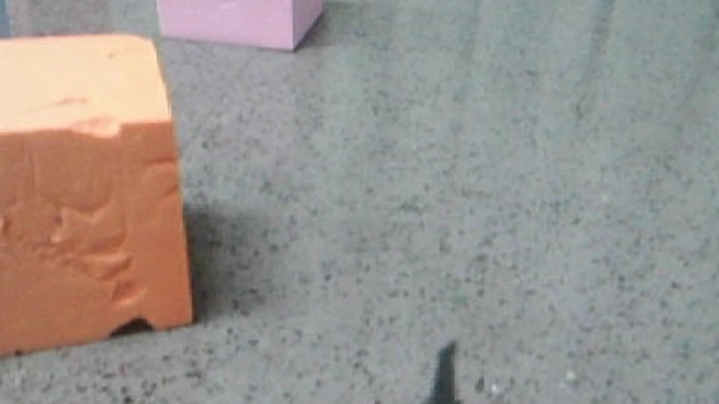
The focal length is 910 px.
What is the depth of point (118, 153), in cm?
21.2
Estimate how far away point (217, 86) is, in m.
0.379
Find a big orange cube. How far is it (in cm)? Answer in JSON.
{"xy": [23, 153], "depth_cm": 20.5}
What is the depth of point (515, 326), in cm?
24.8
